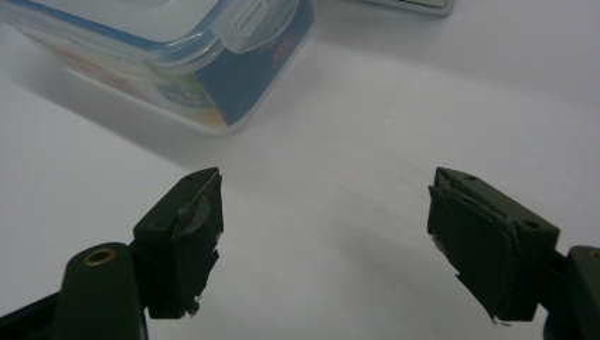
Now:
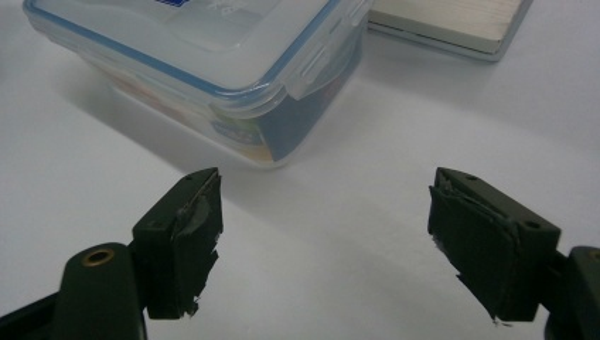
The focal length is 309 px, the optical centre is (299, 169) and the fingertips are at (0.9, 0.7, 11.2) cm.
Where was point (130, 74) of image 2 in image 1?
[67, 40]
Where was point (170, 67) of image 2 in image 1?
[102, 26]
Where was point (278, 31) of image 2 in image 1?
out of view
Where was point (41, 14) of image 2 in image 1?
out of view
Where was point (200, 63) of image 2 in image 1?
[132, 20]
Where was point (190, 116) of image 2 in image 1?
[136, 83]
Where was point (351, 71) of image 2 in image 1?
[303, 33]
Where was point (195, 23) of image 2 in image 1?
out of view
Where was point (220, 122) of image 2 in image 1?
[164, 85]
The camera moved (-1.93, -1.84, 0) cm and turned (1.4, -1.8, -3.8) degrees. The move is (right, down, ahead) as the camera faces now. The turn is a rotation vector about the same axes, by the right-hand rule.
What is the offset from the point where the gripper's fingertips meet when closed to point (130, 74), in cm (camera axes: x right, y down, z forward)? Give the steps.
Same point in image 1: (67, 40)
Lens distortion: small
Corrected for the turn = (67, 40) rotated by (-1.4, 1.8, 3.8) degrees = (93, 37)
Shift in x = 93 - 130 = -37 px
Pixels from centre = 93 - 299 = -206 px
Depth = (focal length * move right - pixels from centre * move ahead) / shift = (309 * (-1.93) - (-206) * 0) / (-37) = (-596.37 - 0) / (-37) = -596.37 / (-37) = 16.1 cm
Right of the camera = (x - centre x) * depth / focal length = (130 - 299) * 16.1 / 309 = -8.8 cm
Down from the camera = (y - centre y) * depth / focal length = (74 - 169) * 16.1 / 309 = -4.9 cm
Offset = (right, down, depth) - fingertips = (-8.8, -4.9, 16.1) - (0.9, 0.7, 11.2) = (-9.7, -5.6, 4.9) cm
Would closing now pinch that exact spot? no
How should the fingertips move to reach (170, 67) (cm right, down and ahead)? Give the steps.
Same point in image 1: (102, 26)
Lens distortion: small
Corrected for the turn = (102, 26) rotated by (-1.4, 1.8, 3.8) degrees = (127, 26)
Shift in x = 127 - 170 = -43 px
Pixels from centre = 127 - 299 = -172 px
Depth = (focal length * move right - pixels from centre * move ahead) / shift = (309 * (-1.93) - (-172) * 0) / (-43) = (-596.37 - 0) / (-43) = -596.37 / (-43) = 13.9 cm
Right of the camera = (x - centre x) * depth / focal length = (170 - 299) * 13.9 / 309 = -5.8 cm
Down from the camera = (y - centre y) * depth / focal length = (67 - 169) * 13.9 / 309 = -4.6 cm
Offset = (right, down, depth) - fingertips = (-5.8, -4.6, 13.9) - (0.9, 0.7, 11.2) = (-6.7, -5.3, 2.7) cm
Would closing now pinch that exact spot? no
